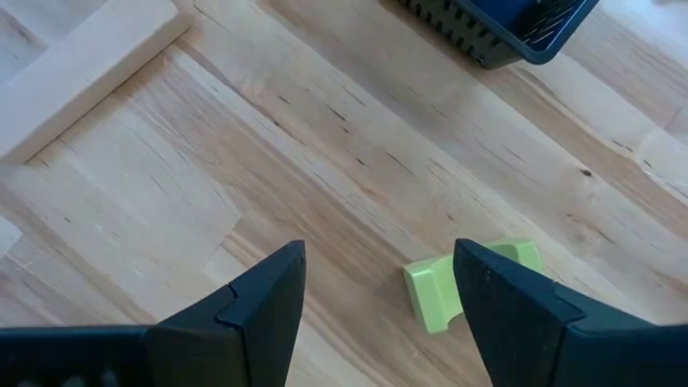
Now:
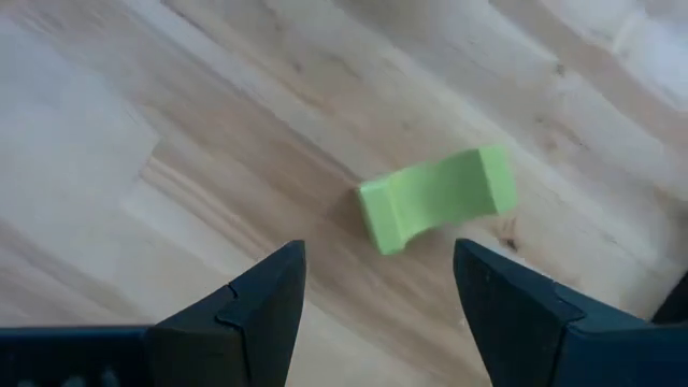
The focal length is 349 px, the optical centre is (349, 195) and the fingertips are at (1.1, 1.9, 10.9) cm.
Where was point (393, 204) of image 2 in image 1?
[437, 286]
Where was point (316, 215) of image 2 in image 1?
[369, 291]
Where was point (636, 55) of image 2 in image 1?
[657, 164]
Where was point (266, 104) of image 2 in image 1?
[331, 192]
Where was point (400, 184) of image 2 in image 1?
[443, 268]
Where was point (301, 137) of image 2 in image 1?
[359, 221]
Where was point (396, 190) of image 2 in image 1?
[439, 274]
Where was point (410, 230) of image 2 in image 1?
[452, 311]
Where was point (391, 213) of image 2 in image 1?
[436, 294]
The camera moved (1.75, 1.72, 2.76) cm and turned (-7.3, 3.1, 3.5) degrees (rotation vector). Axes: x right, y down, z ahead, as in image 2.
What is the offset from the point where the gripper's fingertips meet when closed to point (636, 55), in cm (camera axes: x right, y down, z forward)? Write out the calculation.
In image 1: (657, 164)
Lens distortion: small
Corrected for the turn = (657, 164) rotated by (7.3, -3.1, -3.5) degrees = (628, 103)
Parallax in y = 103 − 55 = 48 px
Pixels from centre = 103 − 195 = -92 px
Depth = (focal length × move down − pixels from centre × move ahead) / parallax = (349 × 1.72 − (-92) × 2.76) / 48 = (600.28 − (-253.92)) / 48 = 854.2 / 48 = 17.8 cm
Right of the camera ≈ 14.8 cm
Down from the camera ≈ -7.2 cm
Offset = (right, down, depth) − fingertips = (14.8, -7.2, 17.8) − (1.1, 1.9, 10.9) = (13.7, -9.1, 6.9) cm
Between the fingers? no
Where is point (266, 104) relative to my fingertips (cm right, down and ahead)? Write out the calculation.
In image 1: (331, 192)
Lens distortion: small
Corrected for the turn = (331, 192) rotated by (7.3, -3.1, -3.5) degrees = (310, 149)
Parallax in y = 149 − 104 = 45 px
Pixels from centre = 149 − 195 = -46 px
Depth = (focal length × move down − pixels from centre × move ahead) / parallax = (349 × 1.72 − (-46) × 2.76) / 45 = (600.28 − (-126.96)) / 45 = 727.24 / 45 = 16.2 cm
Right of the camera = (x − centre x) × depth / focal length = (266 − 349) × 16.2 / 349 = -3.9 cm
Down from the camera = (y − centre y) × depth / focal length = (104 − 195) × 16.2 / 349 = -4.2 cm
Offset = (right, down, depth) − fingertips = (-3.9, -4.2, 16.2) − (1.1, 1.9, 10.9) = (-5.0, -6.1, 5.3) cm
Between the fingers? no
